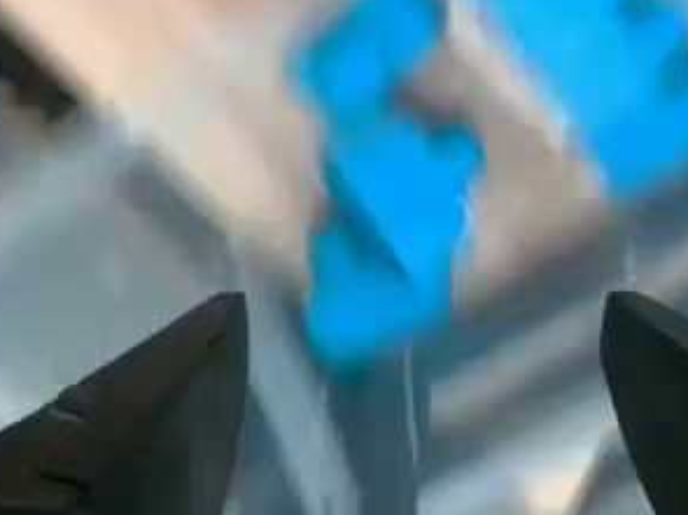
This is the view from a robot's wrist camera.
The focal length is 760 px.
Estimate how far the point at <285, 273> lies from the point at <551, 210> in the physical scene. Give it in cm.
13.2 cm.
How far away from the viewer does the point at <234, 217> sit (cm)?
36.5 cm.
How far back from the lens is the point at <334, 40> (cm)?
28.1 cm.
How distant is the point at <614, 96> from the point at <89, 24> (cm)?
21.7 cm.
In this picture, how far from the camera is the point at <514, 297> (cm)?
36.5 cm.
